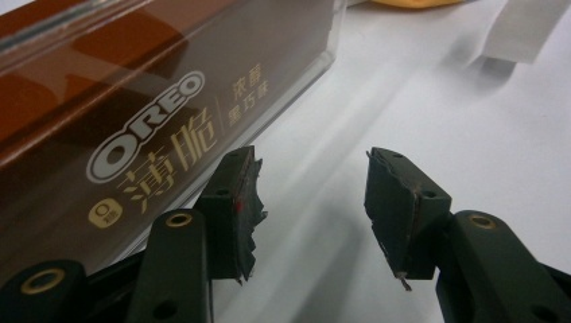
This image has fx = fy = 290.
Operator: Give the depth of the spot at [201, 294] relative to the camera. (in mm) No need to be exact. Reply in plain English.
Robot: Roughly 50 millimeters.
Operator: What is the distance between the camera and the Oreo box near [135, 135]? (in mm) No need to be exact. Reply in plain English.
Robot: About 77 millimeters from the camera.
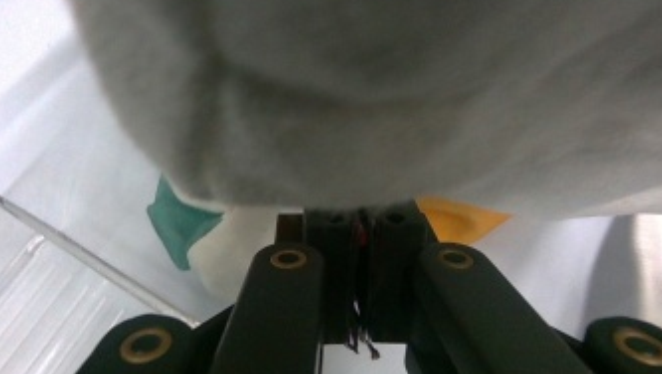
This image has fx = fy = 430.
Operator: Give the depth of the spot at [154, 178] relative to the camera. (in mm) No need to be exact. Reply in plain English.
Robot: Roughly 204 millimeters.
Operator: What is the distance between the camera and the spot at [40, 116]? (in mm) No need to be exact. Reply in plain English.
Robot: About 225 millimeters from the camera.
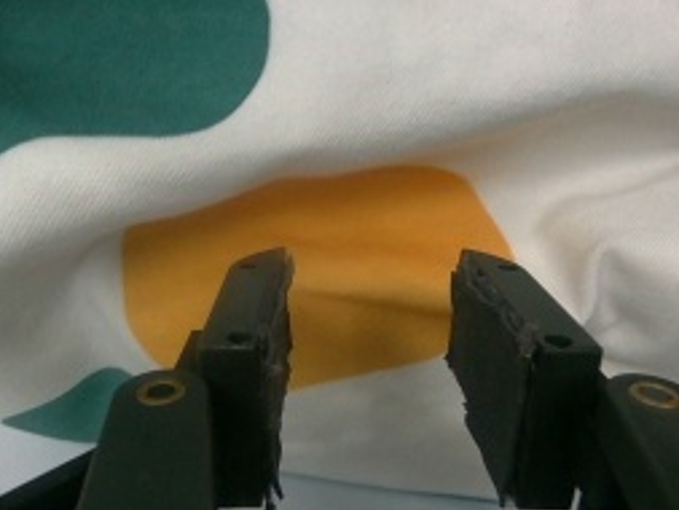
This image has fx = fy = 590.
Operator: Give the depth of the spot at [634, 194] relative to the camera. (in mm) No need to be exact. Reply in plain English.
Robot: Roughly 153 millimeters.
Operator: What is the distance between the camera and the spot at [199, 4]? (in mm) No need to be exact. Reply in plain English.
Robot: About 118 millimeters from the camera.
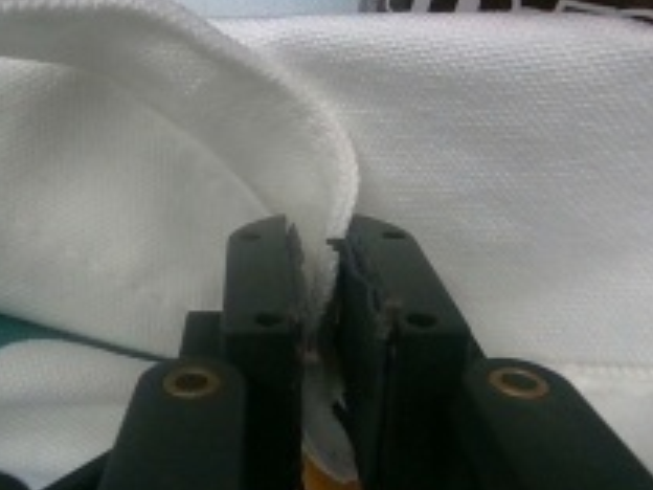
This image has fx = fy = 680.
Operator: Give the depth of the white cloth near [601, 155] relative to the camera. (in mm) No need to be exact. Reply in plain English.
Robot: Roughly 106 millimeters.
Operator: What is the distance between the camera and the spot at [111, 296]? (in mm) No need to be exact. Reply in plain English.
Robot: About 100 millimeters from the camera.
